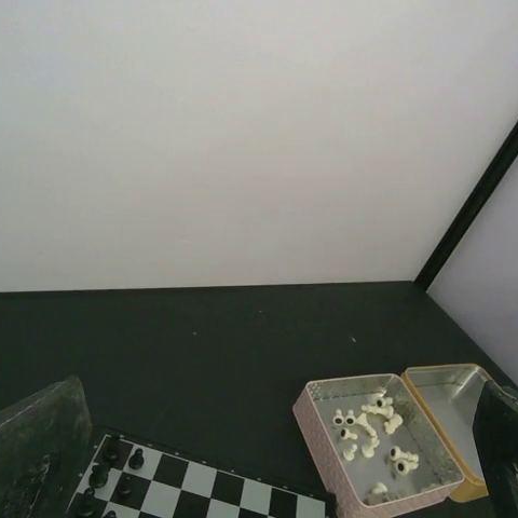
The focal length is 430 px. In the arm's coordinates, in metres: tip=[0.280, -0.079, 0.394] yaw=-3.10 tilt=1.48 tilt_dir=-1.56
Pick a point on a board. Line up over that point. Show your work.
Board: at (176, 485)
Spot straight below the gripper: below the picture
Error right in the picture ≈ 0.009 m
Error up in the picture ≈ 0.188 m
Picture right, in the arm's axes = (cos(yaw), sin(yaw)) = (cos(-3.10), sin(-3.10)) = (-0.999, -0.042)
Picture up, in the arm's axes = (-sin(yaw), cos(yaw)) = (0.042, -0.999)
Move = error right × picture right + error up × picture up = 0.009 × (-0.999, -0.042) + 0.188 × (0.042, -0.999) = (-0.001, -0.188) m
Target = tip + move = (0.280, -0.079) + (-0.001, -0.188) = (0.279, -0.267) m
Length of the move = √((-0.001)² + (-0.188)²) = 0.188 m
Lined up before moving (within 0.02 m)? 0.188 ≥ 0.02, so no
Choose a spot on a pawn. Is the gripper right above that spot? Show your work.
Pawn: at (135, 463)
Spot straight below the gripper: below the picture
Error right in the picture ≈ -0.038 m
Error up in the picture ≈ 0.198 m
Picture right, in the arm's axes = (cos(yaw), sin(yaw)) = (cos(-3.10), sin(-3.10)) = (-0.999, -0.042)
Picture up, in the arm's axes = (-sin(yaw), cos(yaw)) = (0.042, -0.999)
Move = error right × picture right + error up × picture up = -0.038 × (-0.999, -0.042) + 0.198 × (0.042, -0.999) = (0.046, -0.196) m
Target = tip + move = (0.280, -0.079) + (0.046, -0.196) = (0.326, -0.275) m
Length of the move = √(0.046² + (-0.196)²) = 0.201 m
Lined up (within 0.02 m)? 0.201 ≥ 0.02, so no
